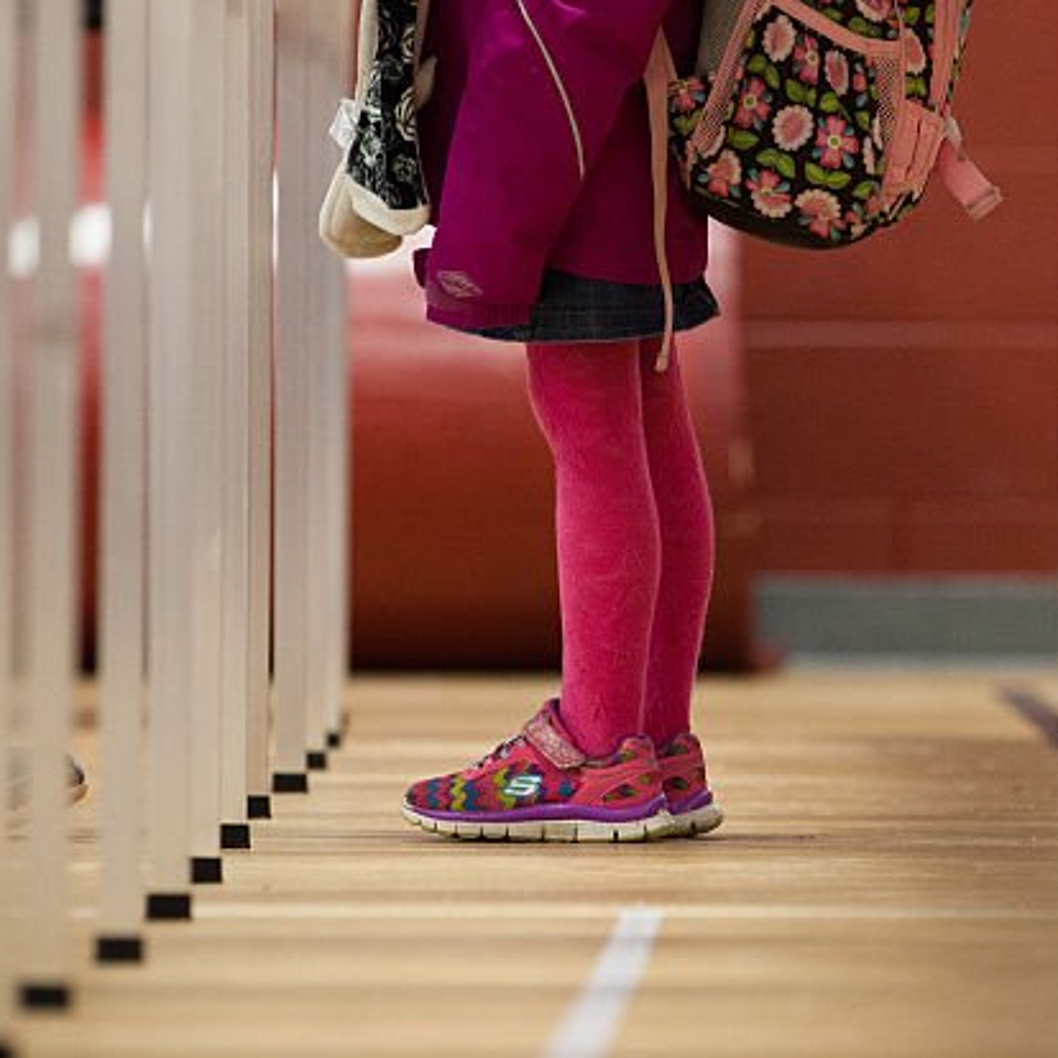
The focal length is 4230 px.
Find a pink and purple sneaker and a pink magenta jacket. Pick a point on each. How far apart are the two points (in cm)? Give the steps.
Pink and purple sneaker: at (548, 790), depth ≈ 308.6 cm
Pink magenta jacket: at (558, 60), depth ≈ 295.3 cm
Offset across the image ≈ 52.5 cm
Depth offset = 308.6 - 295.3 = 13.3 cm
Total distance = sqrt(offset across the image^2 + depth offset^2) = sqrt(52.5^2 + 13.3^2) = 54.2 cm
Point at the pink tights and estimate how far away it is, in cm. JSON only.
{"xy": [624, 535], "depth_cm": 306.2}
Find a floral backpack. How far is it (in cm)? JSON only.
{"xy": [829, 39], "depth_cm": 304.5}
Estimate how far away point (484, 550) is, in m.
4.246
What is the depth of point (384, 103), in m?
3.072
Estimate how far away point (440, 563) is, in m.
4.248
